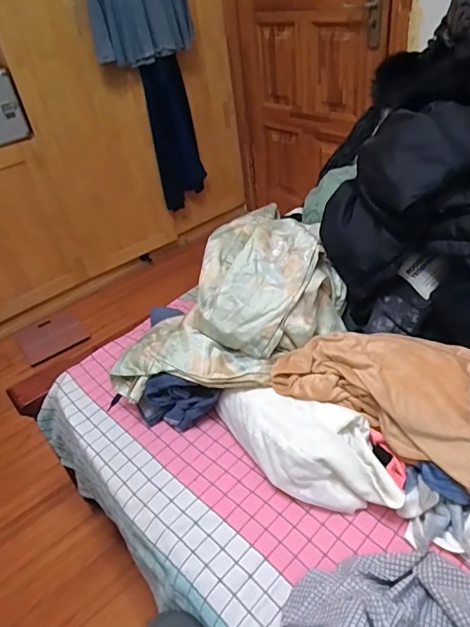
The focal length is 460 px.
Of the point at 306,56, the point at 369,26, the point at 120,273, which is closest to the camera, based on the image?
the point at 369,26

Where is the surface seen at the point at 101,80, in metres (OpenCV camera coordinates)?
(-0.545, -0.953, 1.876)

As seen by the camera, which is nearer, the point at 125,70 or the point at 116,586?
the point at 116,586

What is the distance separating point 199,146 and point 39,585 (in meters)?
1.983

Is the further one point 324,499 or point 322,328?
point 322,328

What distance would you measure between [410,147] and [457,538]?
60.7 centimetres

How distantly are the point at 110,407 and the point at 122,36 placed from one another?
1559 millimetres

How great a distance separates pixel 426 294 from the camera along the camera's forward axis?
2.759ft

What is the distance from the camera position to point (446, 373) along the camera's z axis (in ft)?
2.221

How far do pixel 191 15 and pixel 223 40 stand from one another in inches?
7.42

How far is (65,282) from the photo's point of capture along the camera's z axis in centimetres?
217.2

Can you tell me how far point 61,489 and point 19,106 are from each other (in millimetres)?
1389

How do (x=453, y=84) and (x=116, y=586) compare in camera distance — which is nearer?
(x=453, y=84)

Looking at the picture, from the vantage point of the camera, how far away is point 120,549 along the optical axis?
1.225m

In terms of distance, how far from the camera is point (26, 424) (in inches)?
61.86

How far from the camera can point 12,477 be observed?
146.3 centimetres

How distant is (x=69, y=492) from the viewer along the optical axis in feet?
4.612

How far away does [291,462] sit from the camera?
0.711 m

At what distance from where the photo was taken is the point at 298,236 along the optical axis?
0.924 metres

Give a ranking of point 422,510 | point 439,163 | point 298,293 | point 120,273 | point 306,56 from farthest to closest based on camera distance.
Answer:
point 120,273
point 306,56
point 298,293
point 439,163
point 422,510

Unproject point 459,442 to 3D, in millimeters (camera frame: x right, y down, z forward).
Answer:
(311, 179, 637)

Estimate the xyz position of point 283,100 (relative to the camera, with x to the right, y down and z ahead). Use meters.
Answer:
(0.223, -0.978, 2.115)

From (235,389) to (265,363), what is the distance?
0.084 m
